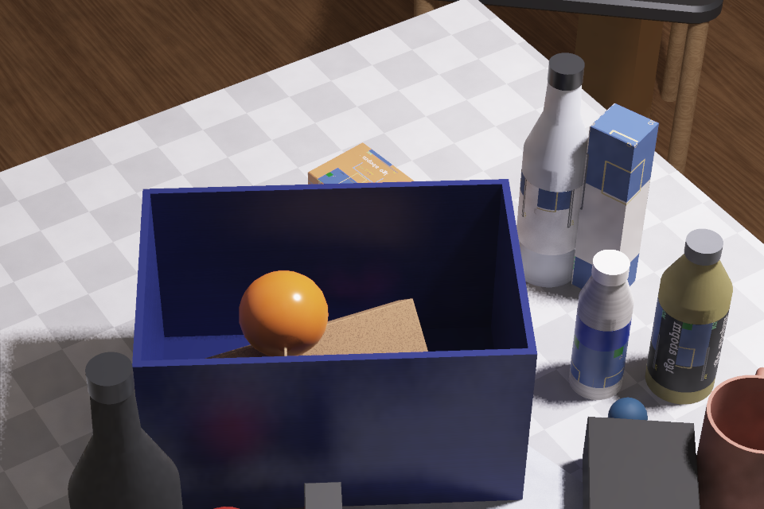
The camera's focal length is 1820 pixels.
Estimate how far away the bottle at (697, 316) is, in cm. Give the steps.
True size ~ 5.8 cm
Edge pixels: (655, 309), (726, 322)
Size in pixels = sqrt((726 - 655)**2 + (322 - 309)**2) = 72 px
Depth = focal length * true size / size in pixels = 1820 * 5.8 / 72 = 146.6 cm
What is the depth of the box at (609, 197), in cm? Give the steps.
True size ~ 5.8 cm
Edge pixels: (582, 193), (646, 203)
Size in pixels = sqrt((646 - 582)**2 + (203 - 193)**2) = 65 px
Depth = focal length * true size / size in pixels = 1820 * 5.8 / 65 = 162.4 cm
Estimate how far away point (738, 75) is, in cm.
311.1
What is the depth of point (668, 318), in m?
1.495
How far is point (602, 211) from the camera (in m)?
1.577
